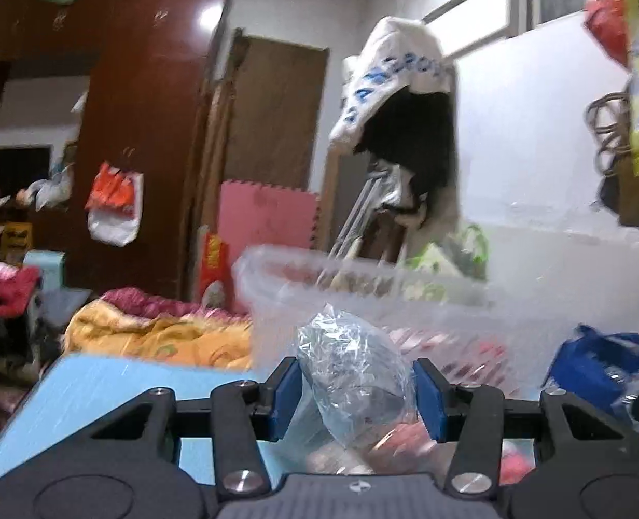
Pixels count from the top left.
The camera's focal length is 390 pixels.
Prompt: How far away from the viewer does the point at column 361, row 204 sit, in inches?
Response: 79.6 in, roughly.

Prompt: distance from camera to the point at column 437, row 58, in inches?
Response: It's roughly 55.5 in from the lens.

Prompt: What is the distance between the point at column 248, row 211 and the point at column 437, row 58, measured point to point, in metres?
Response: ~1.767 m

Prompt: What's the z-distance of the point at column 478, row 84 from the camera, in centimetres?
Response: The point at column 478, row 84 sits about 126.4 cm away.

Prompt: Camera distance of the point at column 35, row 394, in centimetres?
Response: I'd say 24.3 cm.

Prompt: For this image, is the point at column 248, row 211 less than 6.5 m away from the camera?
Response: yes

